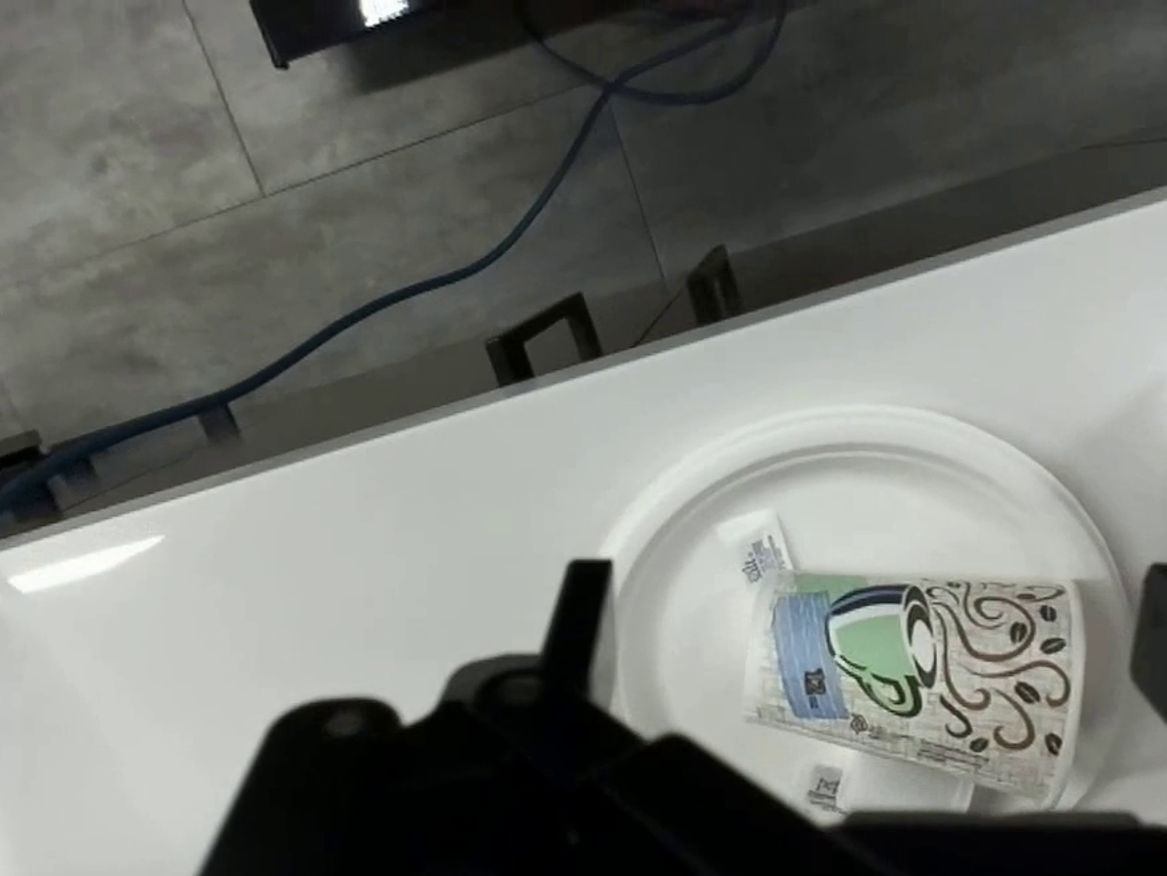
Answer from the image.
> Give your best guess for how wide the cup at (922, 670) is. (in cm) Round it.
In reality, the cup at (922, 670) is 7 centimetres wide.
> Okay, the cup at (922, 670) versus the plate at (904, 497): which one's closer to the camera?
Of the cup at (922, 670) and the plate at (904, 497), the one in front from the camera's view is the cup.
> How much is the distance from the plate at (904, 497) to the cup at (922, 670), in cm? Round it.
The direct distance between the plate at (904, 497) and the cup at (922, 670) works out to 8 centimetres.
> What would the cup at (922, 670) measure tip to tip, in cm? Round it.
The physical length of the cup at (922, 670) comes to roughly 11 centimetres.
